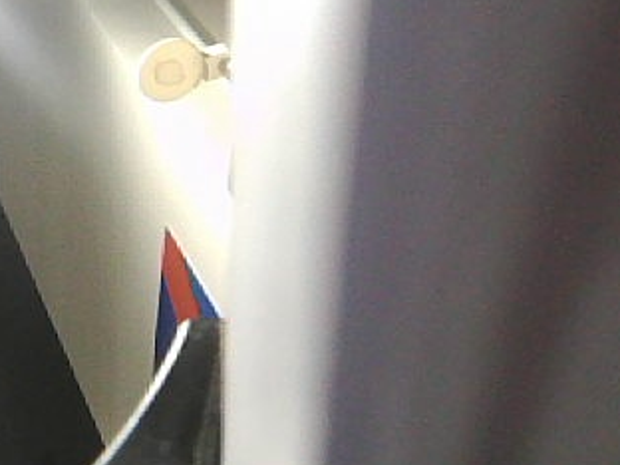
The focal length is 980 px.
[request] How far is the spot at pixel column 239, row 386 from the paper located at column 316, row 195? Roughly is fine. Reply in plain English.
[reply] It's about 38 mm.
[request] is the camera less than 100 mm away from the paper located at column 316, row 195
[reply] yes
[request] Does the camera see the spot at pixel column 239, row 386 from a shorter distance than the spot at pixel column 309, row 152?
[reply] no
